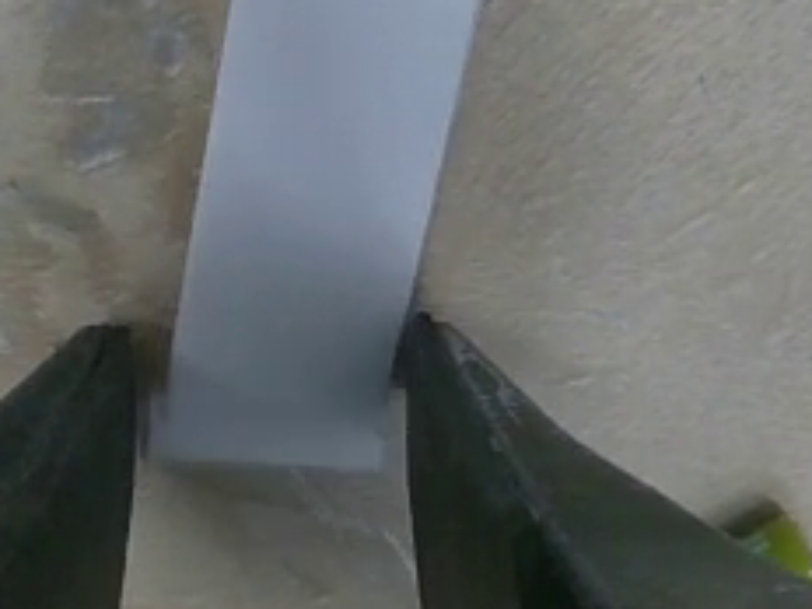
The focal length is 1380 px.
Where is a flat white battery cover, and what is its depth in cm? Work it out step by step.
Position in the image: (320, 152)
Edge pixels: (209, 148), (436, 190)
Apparent size = √((436 - 209)² + (190 - 148)²) = 231 px
Real size ≈ 2.4 cm
Distance from the camera = focal length · real size / apparent size = 1380 · 2.4 / 231 = 14.3 cm
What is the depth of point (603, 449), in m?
0.157
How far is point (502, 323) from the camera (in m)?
0.150
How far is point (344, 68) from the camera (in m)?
0.136
